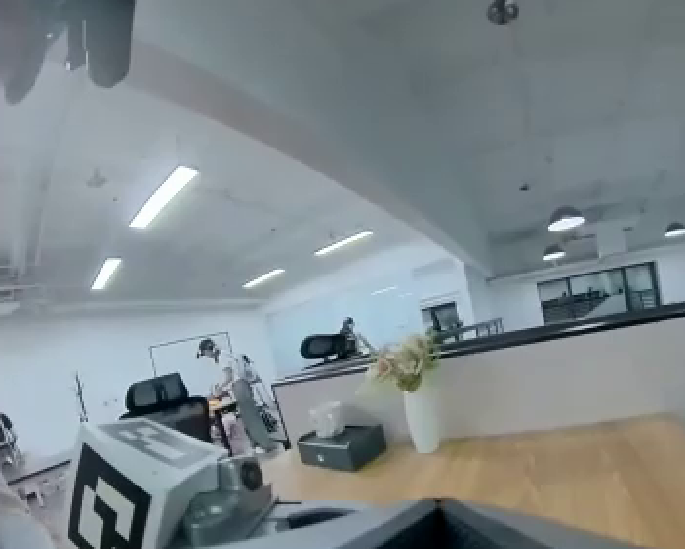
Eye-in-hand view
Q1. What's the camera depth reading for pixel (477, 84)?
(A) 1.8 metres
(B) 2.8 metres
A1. B

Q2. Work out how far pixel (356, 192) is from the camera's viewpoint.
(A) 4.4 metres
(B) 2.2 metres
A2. B

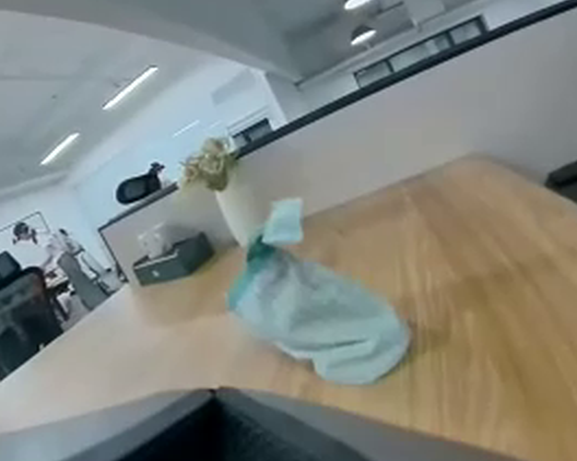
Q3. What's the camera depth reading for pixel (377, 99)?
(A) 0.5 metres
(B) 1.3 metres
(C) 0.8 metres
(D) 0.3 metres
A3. C

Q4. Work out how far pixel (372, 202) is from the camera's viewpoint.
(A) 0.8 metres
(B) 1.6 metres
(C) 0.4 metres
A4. A

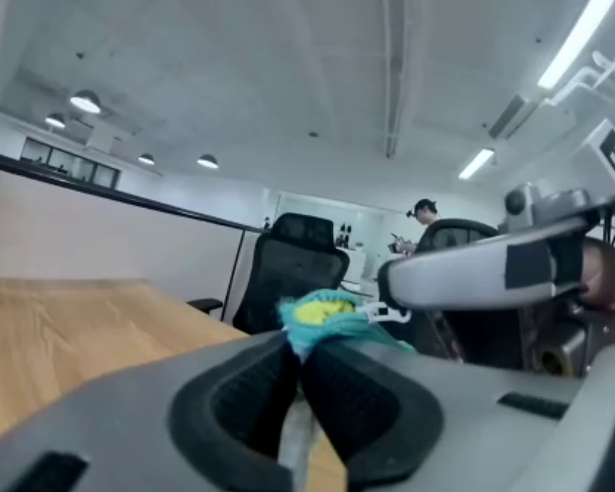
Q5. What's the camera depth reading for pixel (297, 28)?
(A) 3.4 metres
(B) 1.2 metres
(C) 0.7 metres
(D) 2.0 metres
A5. D

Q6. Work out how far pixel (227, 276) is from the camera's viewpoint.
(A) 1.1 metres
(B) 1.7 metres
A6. A

